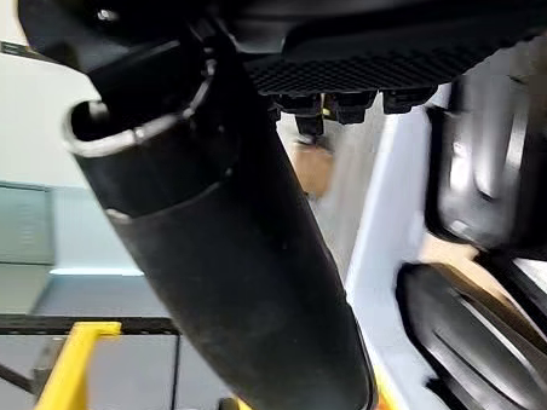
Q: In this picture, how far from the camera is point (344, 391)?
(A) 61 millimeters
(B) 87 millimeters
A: B
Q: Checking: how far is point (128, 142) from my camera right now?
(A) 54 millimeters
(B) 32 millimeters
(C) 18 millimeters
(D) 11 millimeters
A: A
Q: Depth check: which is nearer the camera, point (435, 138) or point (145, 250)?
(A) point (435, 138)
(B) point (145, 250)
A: B
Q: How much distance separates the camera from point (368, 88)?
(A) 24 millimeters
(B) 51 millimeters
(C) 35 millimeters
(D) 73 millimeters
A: D
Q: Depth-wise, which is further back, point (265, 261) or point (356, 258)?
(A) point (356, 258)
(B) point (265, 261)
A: A
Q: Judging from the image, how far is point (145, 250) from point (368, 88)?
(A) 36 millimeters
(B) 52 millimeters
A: B
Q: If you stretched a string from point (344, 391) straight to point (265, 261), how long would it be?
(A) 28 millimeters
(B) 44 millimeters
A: B
